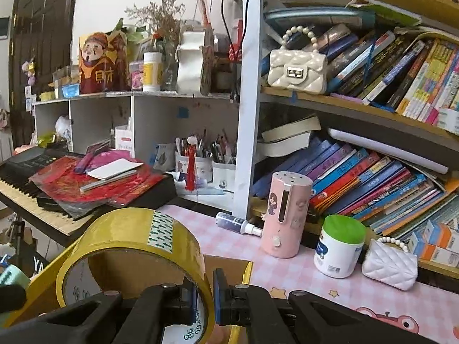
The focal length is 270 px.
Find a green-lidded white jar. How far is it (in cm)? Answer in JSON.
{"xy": [340, 245], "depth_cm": 42.4}
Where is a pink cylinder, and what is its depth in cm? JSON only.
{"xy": [287, 217], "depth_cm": 47.5}
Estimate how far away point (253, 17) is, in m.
0.432
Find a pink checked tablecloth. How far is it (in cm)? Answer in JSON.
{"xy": [300, 270], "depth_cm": 48.1}
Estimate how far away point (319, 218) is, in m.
0.587
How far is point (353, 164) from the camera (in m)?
0.520
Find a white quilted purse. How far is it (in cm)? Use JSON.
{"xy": [389, 264], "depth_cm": 40.3}
